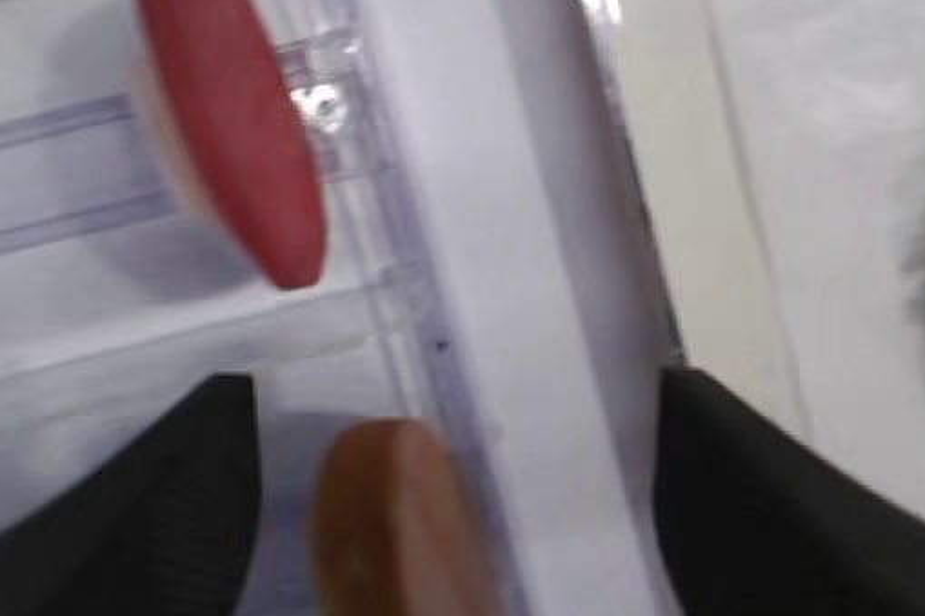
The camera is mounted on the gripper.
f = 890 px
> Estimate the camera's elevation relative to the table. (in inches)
About 9.6 inches.
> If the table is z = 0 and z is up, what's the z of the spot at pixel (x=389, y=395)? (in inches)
About 0.0 inches.
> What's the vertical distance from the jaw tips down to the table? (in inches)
About 5.1 inches.
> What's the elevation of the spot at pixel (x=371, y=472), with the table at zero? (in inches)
About 2.8 inches.
